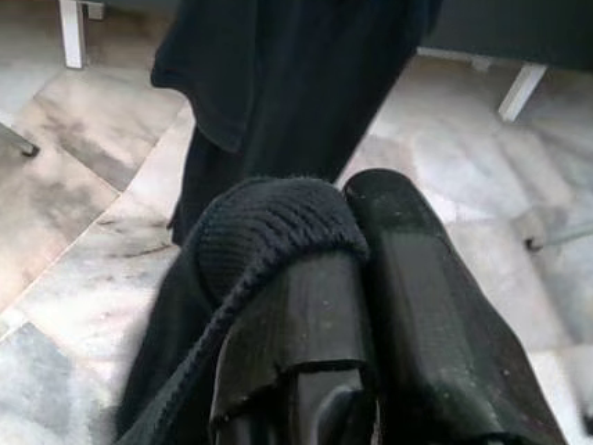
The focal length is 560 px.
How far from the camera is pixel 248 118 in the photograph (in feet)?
1.682

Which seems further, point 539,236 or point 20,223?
point 539,236

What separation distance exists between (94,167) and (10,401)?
0.478m

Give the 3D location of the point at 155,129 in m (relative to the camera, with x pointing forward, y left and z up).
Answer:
(1.170, 0.295, 0.196)

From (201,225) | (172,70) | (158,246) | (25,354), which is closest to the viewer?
(201,225)

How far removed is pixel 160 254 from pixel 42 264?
0.191 meters

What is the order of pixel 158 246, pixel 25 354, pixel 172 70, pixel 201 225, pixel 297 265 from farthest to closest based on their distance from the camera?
pixel 158 246 > pixel 25 354 > pixel 172 70 > pixel 201 225 > pixel 297 265

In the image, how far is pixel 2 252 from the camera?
89.0 centimetres

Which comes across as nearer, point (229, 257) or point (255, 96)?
point (229, 257)

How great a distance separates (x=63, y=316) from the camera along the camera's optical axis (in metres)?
0.838

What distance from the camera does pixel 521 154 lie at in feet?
4.604

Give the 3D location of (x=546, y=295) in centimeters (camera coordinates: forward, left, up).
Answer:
(108.5, -47.6, -14.0)

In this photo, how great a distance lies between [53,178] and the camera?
3.351ft

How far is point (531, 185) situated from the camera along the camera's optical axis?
132.2cm

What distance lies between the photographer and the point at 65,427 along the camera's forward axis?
73.2 centimetres

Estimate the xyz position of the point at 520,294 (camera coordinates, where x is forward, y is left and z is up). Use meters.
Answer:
(1.074, -0.423, -0.136)

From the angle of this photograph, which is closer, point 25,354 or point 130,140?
point 25,354

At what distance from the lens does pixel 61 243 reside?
929 millimetres

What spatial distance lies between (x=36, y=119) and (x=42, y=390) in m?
0.597

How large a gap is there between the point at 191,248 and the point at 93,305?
83.6 cm

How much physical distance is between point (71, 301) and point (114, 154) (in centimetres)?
35.1

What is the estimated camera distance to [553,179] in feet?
4.451

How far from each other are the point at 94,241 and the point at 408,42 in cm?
60.9
